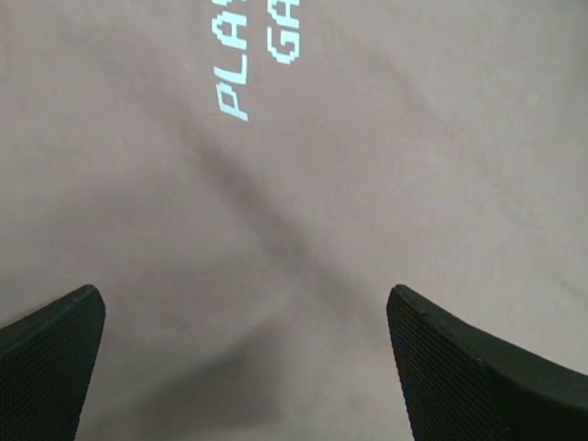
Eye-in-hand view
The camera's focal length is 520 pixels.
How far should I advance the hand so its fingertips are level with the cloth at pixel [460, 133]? 9.1 centimetres.
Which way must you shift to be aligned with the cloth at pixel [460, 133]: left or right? Right.
